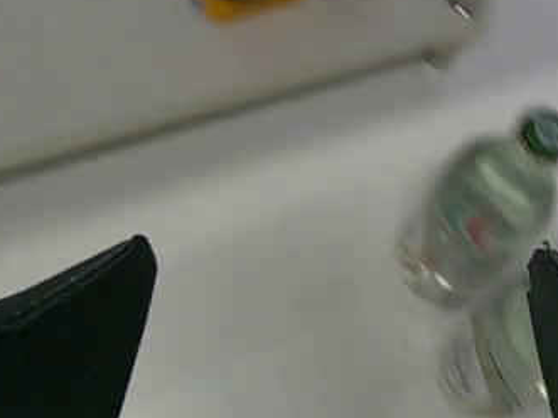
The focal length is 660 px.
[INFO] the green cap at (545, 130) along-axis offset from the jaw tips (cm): 13
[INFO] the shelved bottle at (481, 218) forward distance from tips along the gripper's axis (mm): 117
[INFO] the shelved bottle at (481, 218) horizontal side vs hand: right
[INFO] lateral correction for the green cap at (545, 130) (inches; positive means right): +3
